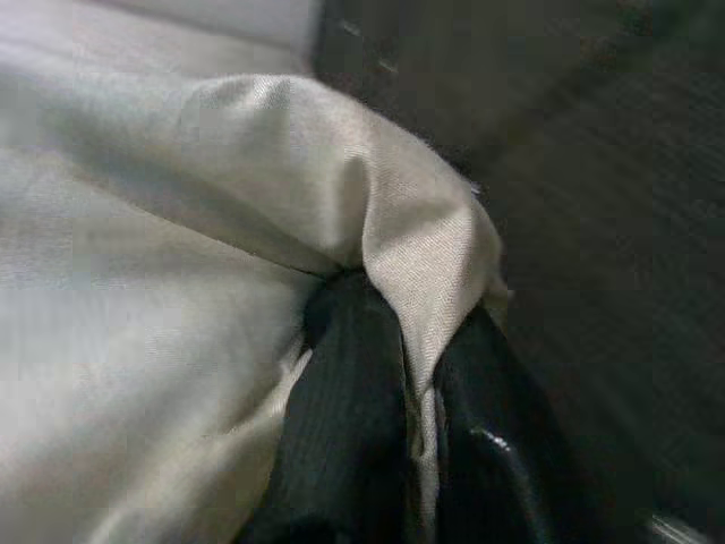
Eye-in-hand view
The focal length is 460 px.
Operator: Estimate how far from the lens the spot at [112, 173] is. A rough figure will do.
Robot: 3 inches
Operator: Estimate how far from the lens the spot at [408, 230] is. A rough figure will do.
Robot: 3 inches
Operator: Estimate how far from the lens the spot at [180, 329] is. A rough figure will do.
Robot: 3 inches
